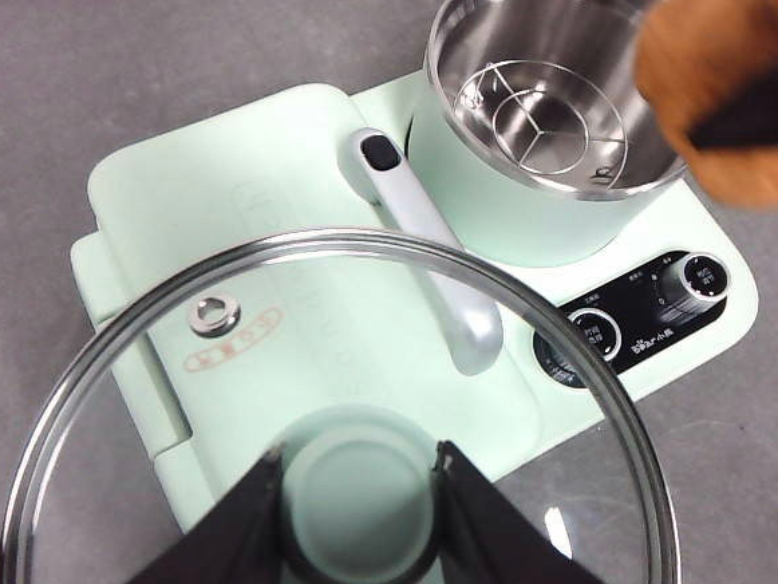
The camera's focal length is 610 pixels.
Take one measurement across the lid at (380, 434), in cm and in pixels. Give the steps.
Physical size ≈ 15.5 cm
Endpoints: (31, 434), (646, 434)
Size in the image = 646 - 31 = 615 px
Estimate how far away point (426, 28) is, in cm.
50.9
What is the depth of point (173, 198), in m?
0.34
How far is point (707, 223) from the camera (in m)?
0.40
